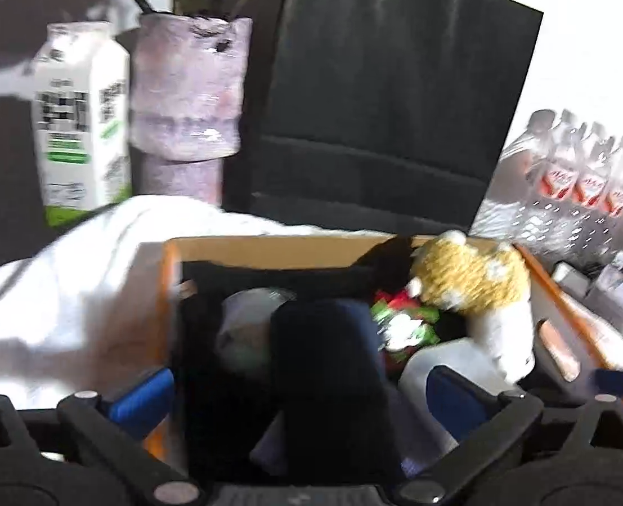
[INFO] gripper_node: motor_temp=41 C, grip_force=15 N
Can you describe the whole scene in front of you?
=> An open box with a dark interior holds a mix of items, including a fuzzy yellow and white object and something shiny in red and green. Around it are a white cloth, a white and green carton, a pinkish-purple container, a large black panel or bag, and some clear plastic bottles. Dark gripper parts with blue pads reach in from the bottom of the view.
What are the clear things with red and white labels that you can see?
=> They are plastic bottles.
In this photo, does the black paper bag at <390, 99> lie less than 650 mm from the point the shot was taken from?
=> Yes
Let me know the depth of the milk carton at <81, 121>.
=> 327 mm
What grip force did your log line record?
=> 15 N
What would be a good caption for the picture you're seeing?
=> A robot gripper reaches over an open box of assorted items.
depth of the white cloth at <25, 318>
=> 233 mm
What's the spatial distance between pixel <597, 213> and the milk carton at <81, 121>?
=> 674 mm
